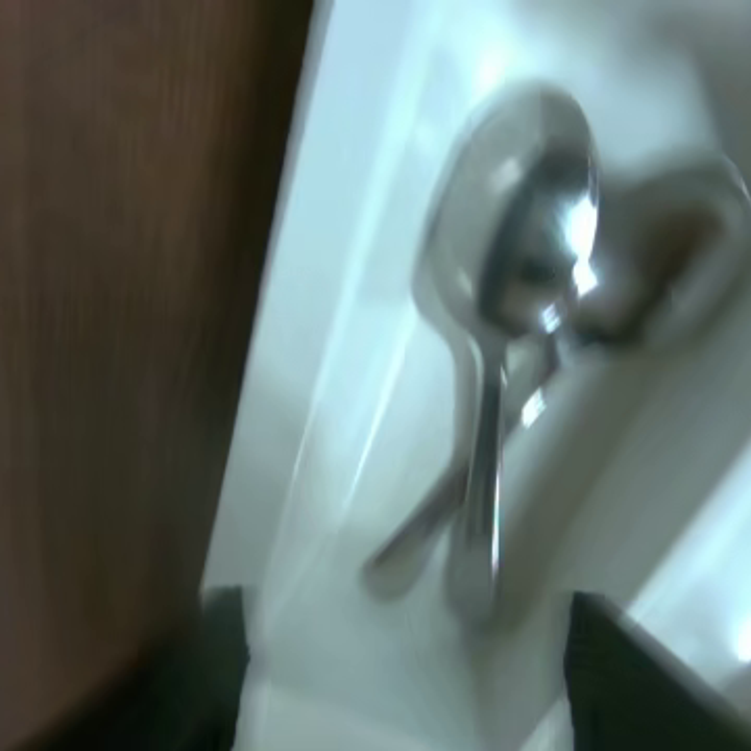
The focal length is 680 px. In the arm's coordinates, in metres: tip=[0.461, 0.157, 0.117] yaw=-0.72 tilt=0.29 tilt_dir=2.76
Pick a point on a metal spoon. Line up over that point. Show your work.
Metal spoon: pixel (681, 217)
Where the gripper would land: (508, 308)
Offset right in the image ≈ 0.040 m
Offset up in the image ≈ 0.027 m
Image right, in the arm's axes = (cos(yaw), sin(yaw)) = (cos(-0.72), sin(-0.72)) = (0.752, -0.659)
Image up, in the arm's axes = (-sin(yaw), cos(yaw)) = (0.659, 0.752)
Move = offset right × image right + offset up × image up = 0.040 × (0.752, -0.659) + 0.027 × (0.659, 0.752) = (0.048, -0.006) m
Target = tip + move = (0.461, 0.157) + (0.048, -0.006) = (0.509, 0.151) m
Distance to move = √(0.048² + (-0.006)²) = 0.048 m
Lined up to begin with (within 0.02 m)? 0.048 ≥ 0.02, so no
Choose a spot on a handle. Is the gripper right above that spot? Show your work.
Handle: pixel (472, 572)
Where the gripper would land: (508, 308)
Offset right in the image ≈ -0.006 m
Offset up in the image ≈ -0.110 m
Image right, in the arm's axes = (cos(yaw), sin(yaw)) = (cos(-0.72), sin(-0.72)) = (0.752, -0.659)
Image up, in the arm's axes = (-sin(yaw), cos(yaw)) = (0.659, 0.752)
Move = offset right × image right + offset up × image up = -0.006 × (0.752, -0.659) + (-0.110) × (0.659, 0.752) = (-0.077, -0.079) m
Target = tip + move = (0.461, 0.157) + (-0.077, -0.079) = (0.384, 0.078) m
Distance to move = √((-0.077)² + (-0.079)²) = 0.110 m
Lined up (within 0.02 m)? 0.110 ≥ 0.02, so no
